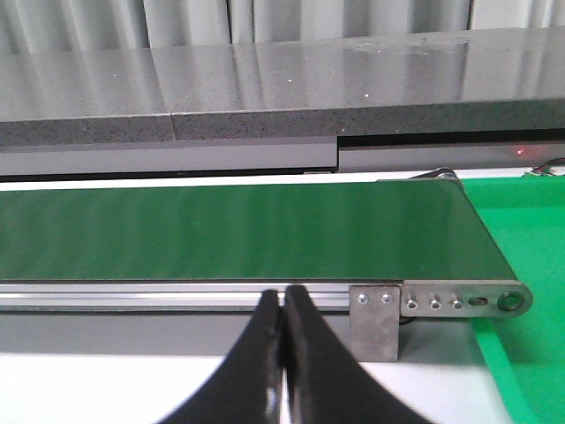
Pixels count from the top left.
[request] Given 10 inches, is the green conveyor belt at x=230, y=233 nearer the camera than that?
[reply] No
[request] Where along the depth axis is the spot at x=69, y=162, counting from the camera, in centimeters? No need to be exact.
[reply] Maybe 64 centimeters.
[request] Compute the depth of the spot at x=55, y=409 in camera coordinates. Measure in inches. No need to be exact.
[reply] It's 12 inches away.
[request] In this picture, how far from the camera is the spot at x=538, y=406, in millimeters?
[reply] The camera is 278 millimeters from the spot at x=538, y=406.
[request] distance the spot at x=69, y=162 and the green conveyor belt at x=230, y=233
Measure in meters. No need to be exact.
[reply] I'd say 0.40 meters.
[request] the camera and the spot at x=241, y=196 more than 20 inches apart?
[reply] No
